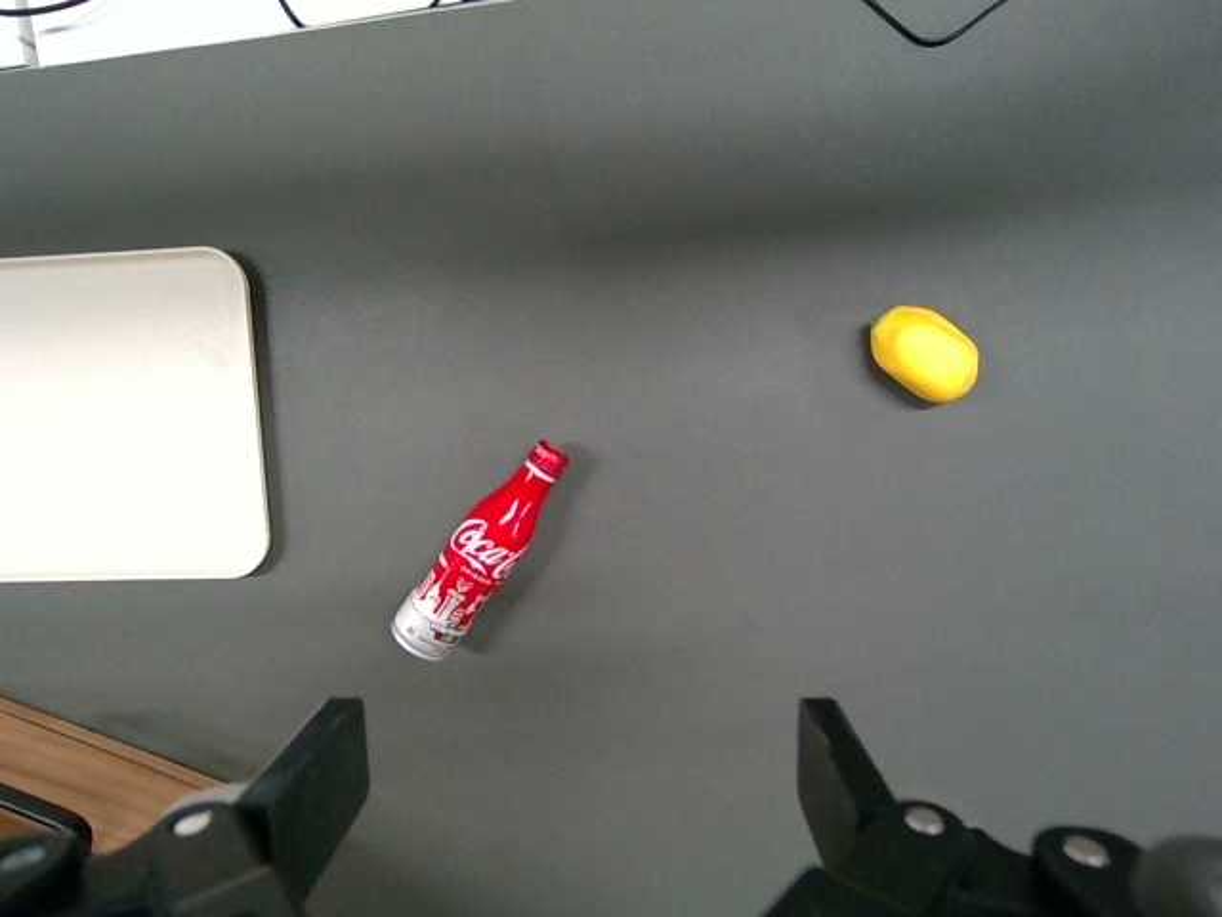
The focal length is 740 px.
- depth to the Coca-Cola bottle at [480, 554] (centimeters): 54.6
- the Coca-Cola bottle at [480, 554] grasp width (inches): 2.0
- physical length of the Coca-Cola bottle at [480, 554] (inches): 7.6
